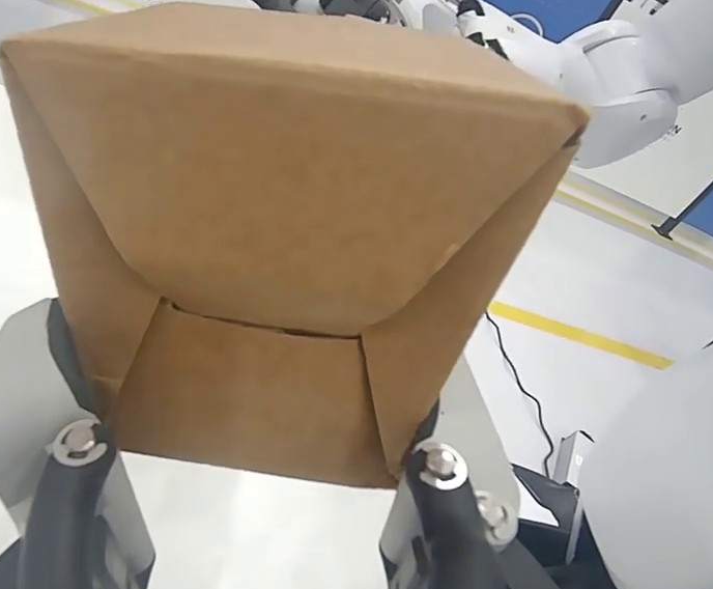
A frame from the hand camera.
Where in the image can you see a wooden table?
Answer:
I don't see a wooden table.
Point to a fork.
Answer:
I don't see a fork.
Point to the carton.
Answer:
<293, 190>
Distance of the spot at pixel <555, 24> from the lens? Use a full sentence.
Answer:
From the look of it, the spot at pixel <555, 24> is 10 feet from the camera.
